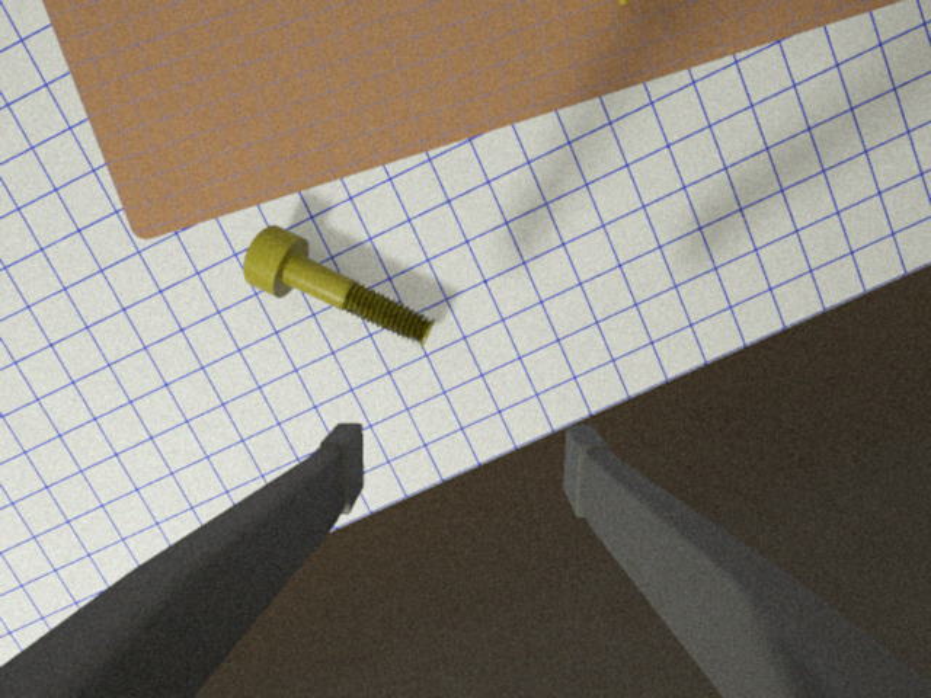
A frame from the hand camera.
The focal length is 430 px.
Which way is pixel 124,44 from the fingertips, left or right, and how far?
Left by 7.8 inches
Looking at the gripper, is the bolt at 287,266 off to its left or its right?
Left
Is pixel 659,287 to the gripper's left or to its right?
Right
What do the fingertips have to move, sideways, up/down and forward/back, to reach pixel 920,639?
Right by 12.6 inches, down by 7.1 inches, forward by 4.4 inches
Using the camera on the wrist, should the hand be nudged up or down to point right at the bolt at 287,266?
Up
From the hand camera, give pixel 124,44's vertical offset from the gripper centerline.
Up by 8.0 inches
